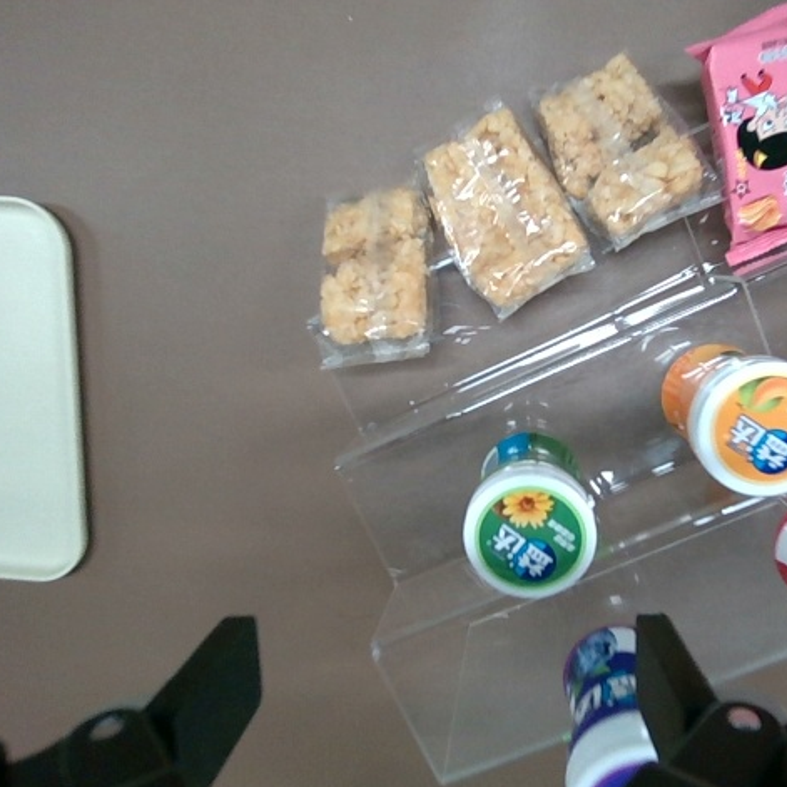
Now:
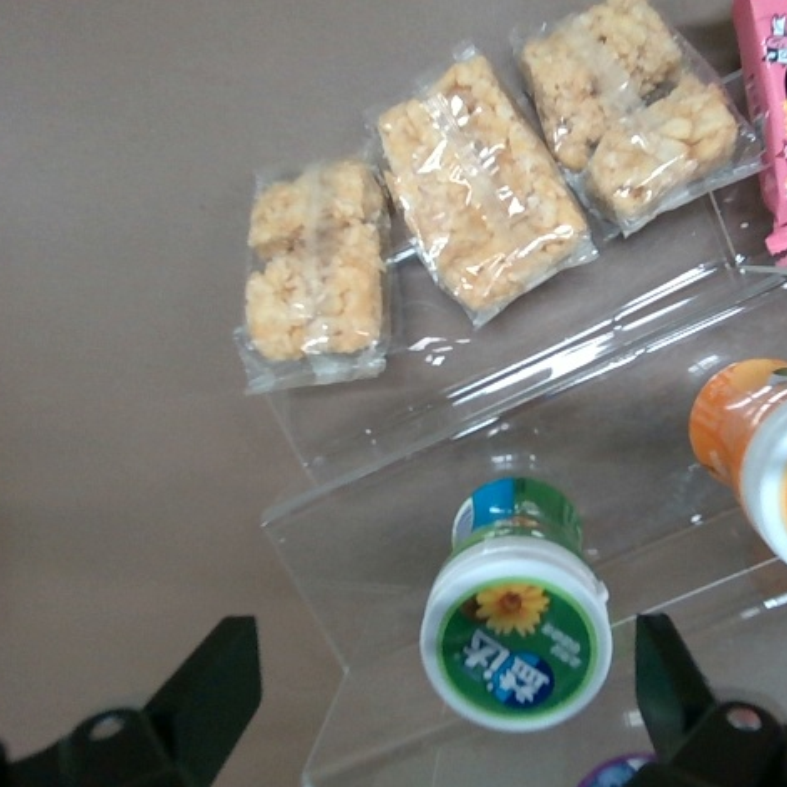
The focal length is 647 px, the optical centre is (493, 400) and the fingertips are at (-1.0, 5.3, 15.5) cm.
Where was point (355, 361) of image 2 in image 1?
[405, 345]
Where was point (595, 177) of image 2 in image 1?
[594, 205]
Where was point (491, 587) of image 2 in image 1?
[513, 493]
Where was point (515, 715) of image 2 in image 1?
[529, 586]
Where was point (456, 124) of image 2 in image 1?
[487, 162]
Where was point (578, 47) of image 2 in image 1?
[582, 104]
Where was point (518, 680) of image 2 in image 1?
[531, 560]
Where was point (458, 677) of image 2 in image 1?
[489, 558]
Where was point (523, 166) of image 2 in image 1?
[538, 196]
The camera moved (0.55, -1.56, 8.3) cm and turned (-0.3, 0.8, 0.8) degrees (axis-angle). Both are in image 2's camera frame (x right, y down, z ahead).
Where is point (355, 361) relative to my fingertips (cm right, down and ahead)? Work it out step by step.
In image 1: (405, 345)
Lens distortion: small
Corrected for the turn = (405, 345) rotated by (0.3, -0.8, -0.8) degrees = (395, 343)
Parallax in x = 395 - 355 = 40 px
Pixels from centre = 395 - 493 = -98 px
Depth = (focal length * move right - pixels from centre * move ahead) / parallax = (647 * 0.55 - (-98) * 8.3) / 40 = (355.85 - (-813.4)) / 40 = 1169.25 / 40 = 29.2 cm
Right of the camera = (x - centre x) * depth / focal length = (355 - 493) * 29.2 / 647 = -6.2 cm
Down from the camera = (y - centre y) * depth / focal length = (361 - 400) * 29.2 / 647 = -1.8 cm
Offset = (right, down, depth) - fingertips = (-6.2, -1.8, 29.2) - (-1.0, 5.3, 15.5) = (-5.2, -7.1, 13.7) cm
If I closed now, would that point be between the fingertips? no
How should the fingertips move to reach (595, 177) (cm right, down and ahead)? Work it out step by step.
In image 1: (594, 205)
Lens distortion: small
Corrected for the turn = (594, 205) rotated by (0.3, -0.8, -0.8) degrees = (582, 200)
Parallax in y = 200 - 177 = 23 px
Pixels from centre = 200 - 400 = -200 px
Depth = (focal length * move down - pixels from centre * move ahead) / parallax = (647 * (-1.56) - (-200) * 8.3) / 23 = (-1009.32 - (-1660)) / 23 = 650.68 / 23 = 28.3 cm
Right of the camera = (x - centre x) * depth / focal length = (595 - 493) * 28.3 / 647 = 4.5 cm
Down from the camera = (y - centre y) * depth / focal length = (177 - 400) * 28.3 / 647 = -9.8 cm
Offset = (right, down, depth) - fingertips = (4.5, -9.8, 28.3) - (-1.0, 5.3, 15.5) = (5.5, -15.1, 12.8) cm
If I closed now, would that point be between the fingertips? no
